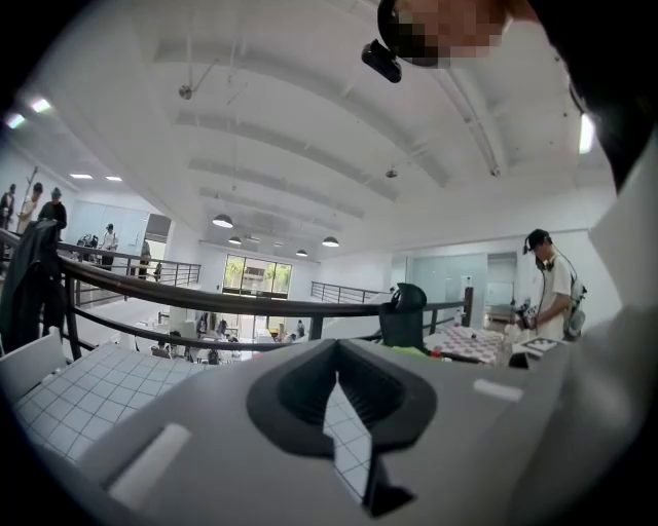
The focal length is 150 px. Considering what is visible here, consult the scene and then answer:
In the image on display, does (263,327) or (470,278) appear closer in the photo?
(470,278)

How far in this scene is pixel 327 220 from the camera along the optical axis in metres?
5.54

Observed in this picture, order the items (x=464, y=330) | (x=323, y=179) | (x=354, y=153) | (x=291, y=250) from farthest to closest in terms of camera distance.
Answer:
(x=291, y=250) → (x=323, y=179) → (x=354, y=153) → (x=464, y=330)

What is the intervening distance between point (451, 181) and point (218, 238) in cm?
741.0

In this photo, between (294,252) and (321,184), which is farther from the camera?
(294,252)

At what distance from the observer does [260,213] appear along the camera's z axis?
5.15 metres

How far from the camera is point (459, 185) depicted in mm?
2603

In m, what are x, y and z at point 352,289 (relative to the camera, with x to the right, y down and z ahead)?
(0.678, 0.842, 4.983)

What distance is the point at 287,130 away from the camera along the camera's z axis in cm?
229.2

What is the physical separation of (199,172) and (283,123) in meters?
2.72

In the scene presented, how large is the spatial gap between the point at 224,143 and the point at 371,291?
5249 millimetres

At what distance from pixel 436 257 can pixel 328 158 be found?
450.0 cm

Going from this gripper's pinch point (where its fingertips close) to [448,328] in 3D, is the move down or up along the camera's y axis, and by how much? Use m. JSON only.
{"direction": "down", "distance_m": 0.670}

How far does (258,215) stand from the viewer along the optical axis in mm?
5162

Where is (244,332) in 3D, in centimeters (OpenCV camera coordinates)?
(-317.3, 251.8, 495.3)

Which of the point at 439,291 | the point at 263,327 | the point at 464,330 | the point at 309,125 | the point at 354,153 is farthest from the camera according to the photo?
the point at 263,327

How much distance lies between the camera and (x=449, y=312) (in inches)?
148.45

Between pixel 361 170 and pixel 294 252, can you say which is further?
pixel 294 252

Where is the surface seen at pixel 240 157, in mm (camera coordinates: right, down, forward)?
(-2095, -2438, 2855)

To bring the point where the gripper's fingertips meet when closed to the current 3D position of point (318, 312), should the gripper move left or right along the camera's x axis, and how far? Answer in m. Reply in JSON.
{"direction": "left", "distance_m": 0.075}

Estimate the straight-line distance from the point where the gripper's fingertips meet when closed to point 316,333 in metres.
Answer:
0.74

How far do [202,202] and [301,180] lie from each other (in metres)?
3.63

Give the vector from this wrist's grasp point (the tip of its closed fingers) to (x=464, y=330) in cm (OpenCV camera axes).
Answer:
(140.8, 66.2, 116.9)

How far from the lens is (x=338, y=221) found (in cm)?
545.8

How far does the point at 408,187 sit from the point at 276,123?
3.22 meters

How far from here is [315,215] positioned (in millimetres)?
5231

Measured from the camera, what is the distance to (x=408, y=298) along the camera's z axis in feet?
2.84
